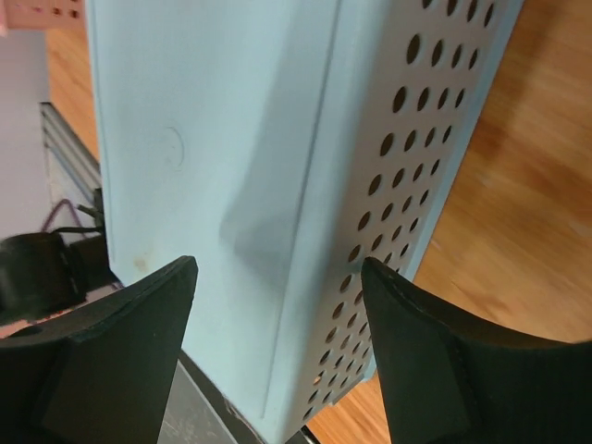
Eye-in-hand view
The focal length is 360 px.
Please report the distance between the lens and the point at column 304, row 93.
=> about 10.1 centimetres
Looking at this photo, is the point at column 108, row 158 or the point at column 216, row 52 farther from where the picture was taken?
=> the point at column 108, row 158
Please give distance of the point at column 543, row 155 from the point at column 303, row 319.
=> about 11.5 centimetres
How far does the point at column 543, row 155 lie from the point of view of this shot?
=> about 14.2 centimetres
